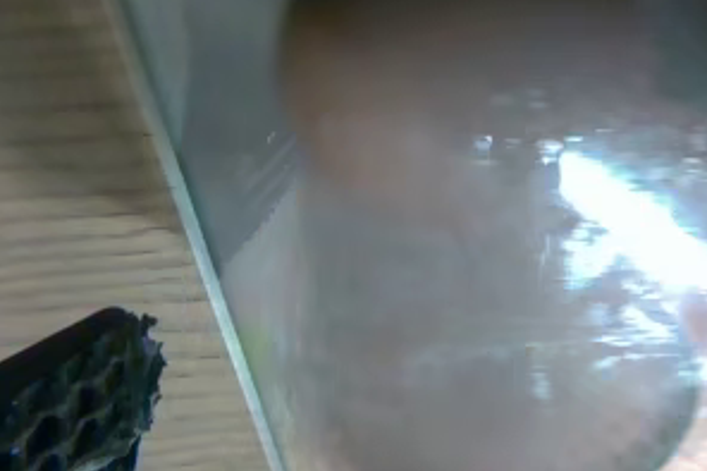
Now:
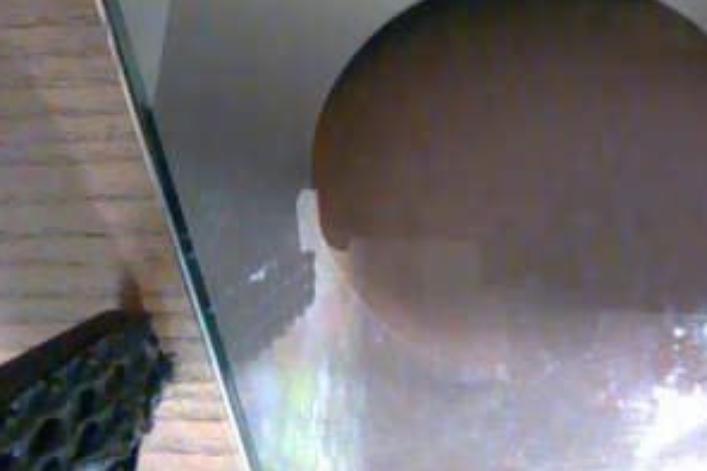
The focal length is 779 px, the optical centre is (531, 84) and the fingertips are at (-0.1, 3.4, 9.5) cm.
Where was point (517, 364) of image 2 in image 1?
[460, 228]
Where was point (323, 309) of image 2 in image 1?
[297, 196]
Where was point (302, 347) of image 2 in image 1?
[278, 234]
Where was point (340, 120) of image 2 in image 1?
[295, 27]
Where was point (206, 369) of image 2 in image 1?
[192, 255]
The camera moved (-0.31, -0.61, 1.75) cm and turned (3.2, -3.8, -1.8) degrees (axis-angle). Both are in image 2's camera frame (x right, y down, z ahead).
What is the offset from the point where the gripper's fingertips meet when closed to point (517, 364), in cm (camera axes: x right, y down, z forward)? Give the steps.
In image 1: (460, 228)
Lens distortion: small
Corrected for the turn = (460, 228) rotated by (-3.2, 3.8, 1.8) degrees = (506, 271)
Shift in y = 271 - 364 = -93 px
Pixels from centre = 271 - 84 = 187 px
Depth = (focal length * move down - pixels from centre * move ahead) / shift = (779 * (-0.61) - 187 * 1.75) / (-93) = (-475.19 - 327.25) / (-93) = -802.44 / (-93) = 8.6 cm
Right of the camera = (x - centre x) * depth / focal length = (517 - 531) * 8.6 / 779 = -0.2 cm
Down from the camera = (y - centre y) * depth / focal length = (364 - 84) * 8.6 / 779 = 3.1 cm
Offset = (right, down, depth) - fingertips = (-0.2, 3.1, 8.6) - (-0.1, 3.4, 9.5) = (-0.1, -0.3, -0.9) cm
Would the fingertips close on that exact spot? yes
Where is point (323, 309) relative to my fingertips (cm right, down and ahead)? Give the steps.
In image 1: (297, 196)
Lens distortion: small
Corrected for the turn = (297, 196) rotated by (-3.2, 3.8, 1.8) degrees = (346, 232)
Shift in y = 232 - 309 = -77 px
Pixels from centre = 232 - 84 = 148 px
Depth = (focal length * move down - pixels from centre * move ahead) / shift = (779 * (-0.61) - 148 * 1.75) / (-77) = (-475.19 - 259) / (-77) = -734.19 / (-77) = 9.5 cm
Right of the camera = (x - centre x) * depth / focal length = (323 - 531) * 9.5 / 779 = -2.5 cm
Down from the camera = (y - centre y) * depth / focal length = (309 - 84) * 9.5 / 779 = 2.7 cm
Offset = (right, down, depth) - fingertips = (-2.5, 2.7, 9.5) - (-0.1, 3.4, 9.5) = (-2.4, -0.7, 0.0) cm
Would the fingertips close on that exact spot? maybe
